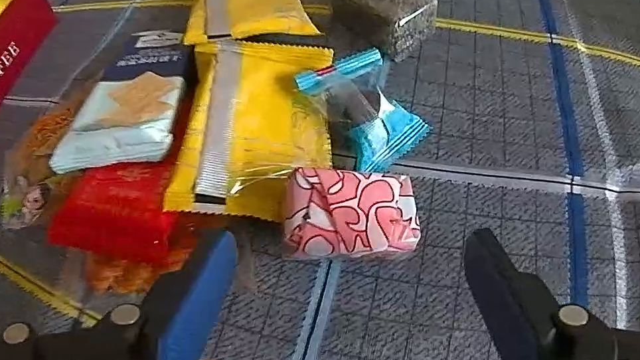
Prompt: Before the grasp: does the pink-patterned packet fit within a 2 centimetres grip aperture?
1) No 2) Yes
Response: 1

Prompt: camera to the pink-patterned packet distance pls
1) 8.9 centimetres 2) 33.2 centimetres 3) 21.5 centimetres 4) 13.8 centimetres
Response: 4

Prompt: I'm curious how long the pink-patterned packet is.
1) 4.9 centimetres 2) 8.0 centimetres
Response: 1

